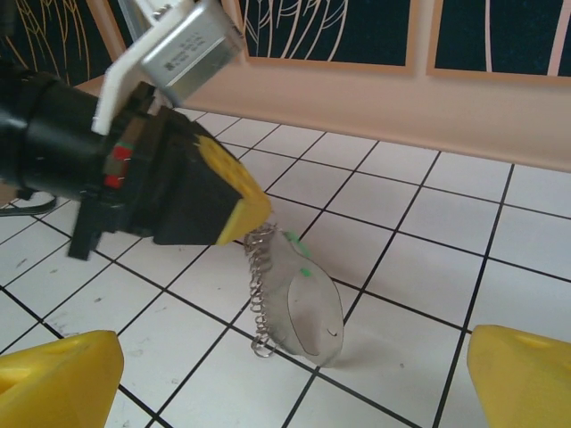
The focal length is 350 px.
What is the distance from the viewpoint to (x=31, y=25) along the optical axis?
2.055 feet

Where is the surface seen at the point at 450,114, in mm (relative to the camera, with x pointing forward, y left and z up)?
(540, -254, 159)

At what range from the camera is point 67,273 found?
0.448 m

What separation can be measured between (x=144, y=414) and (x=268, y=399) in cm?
10.9

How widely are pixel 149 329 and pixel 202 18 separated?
0.318 meters

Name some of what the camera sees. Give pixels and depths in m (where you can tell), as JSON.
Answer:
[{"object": "keyring", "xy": [308, 308]}, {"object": "green keys", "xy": [303, 272], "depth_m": 0.244}]

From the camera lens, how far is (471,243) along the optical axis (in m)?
0.395

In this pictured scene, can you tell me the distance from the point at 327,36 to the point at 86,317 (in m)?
0.536

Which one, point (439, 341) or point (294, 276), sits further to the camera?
point (439, 341)

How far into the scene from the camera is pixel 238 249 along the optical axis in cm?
44.0

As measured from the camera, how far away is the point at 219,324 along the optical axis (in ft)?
1.181

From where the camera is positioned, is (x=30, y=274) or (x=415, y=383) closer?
(x=415, y=383)

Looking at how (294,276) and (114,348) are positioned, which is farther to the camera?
(294,276)

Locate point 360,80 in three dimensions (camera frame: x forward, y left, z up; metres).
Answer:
(0.589, -0.127, 0.230)

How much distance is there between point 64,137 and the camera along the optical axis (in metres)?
0.163

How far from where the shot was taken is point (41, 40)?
64.5 cm

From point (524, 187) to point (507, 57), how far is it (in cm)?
17.2

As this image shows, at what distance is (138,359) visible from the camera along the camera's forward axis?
34.0 centimetres
